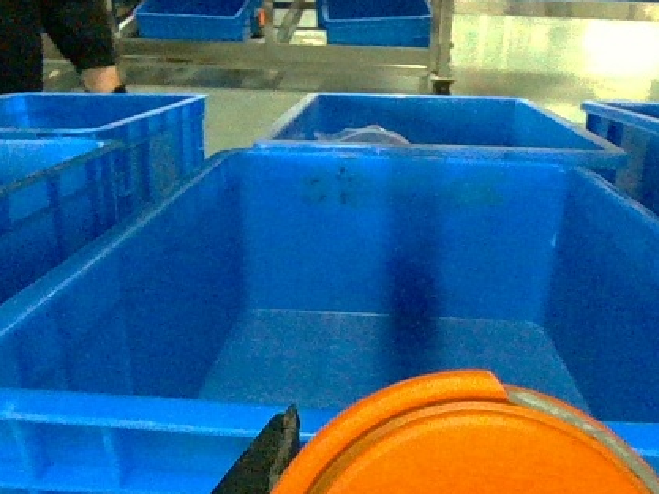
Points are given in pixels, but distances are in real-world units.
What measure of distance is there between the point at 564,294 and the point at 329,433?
0.503 metres

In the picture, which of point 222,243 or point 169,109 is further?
point 169,109

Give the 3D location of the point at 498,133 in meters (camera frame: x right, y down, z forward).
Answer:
(0.264, -0.176, 0.989)

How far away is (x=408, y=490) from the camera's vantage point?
2.40 inches

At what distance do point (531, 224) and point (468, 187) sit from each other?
0.068 meters

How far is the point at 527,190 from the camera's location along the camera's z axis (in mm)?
561

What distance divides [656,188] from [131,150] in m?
0.608

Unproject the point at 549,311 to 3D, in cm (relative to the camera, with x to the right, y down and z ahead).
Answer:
(19.9, 5.9, 56.2)

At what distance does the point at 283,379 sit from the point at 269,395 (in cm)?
2.4

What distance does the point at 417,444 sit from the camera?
6.2 centimetres

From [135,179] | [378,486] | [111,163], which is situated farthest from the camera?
[135,179]

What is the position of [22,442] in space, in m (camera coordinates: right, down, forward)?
(-0.088, 0.057, 0.184)

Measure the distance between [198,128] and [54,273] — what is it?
75.3 cm

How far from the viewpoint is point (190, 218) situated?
44.8cm

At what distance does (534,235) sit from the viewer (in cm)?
57.0

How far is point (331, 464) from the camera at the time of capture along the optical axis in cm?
6.5

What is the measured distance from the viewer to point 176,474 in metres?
0.186

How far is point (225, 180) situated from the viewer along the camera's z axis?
544 mm

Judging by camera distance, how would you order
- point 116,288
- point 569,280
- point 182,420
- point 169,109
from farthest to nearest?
point 169,109
point 569,280
point 116,288
point 182,420

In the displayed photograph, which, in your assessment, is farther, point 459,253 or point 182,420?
point 459,253

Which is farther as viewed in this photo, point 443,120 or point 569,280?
point 443,120

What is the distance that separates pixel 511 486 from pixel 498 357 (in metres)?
0.502

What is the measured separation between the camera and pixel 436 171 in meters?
0.565
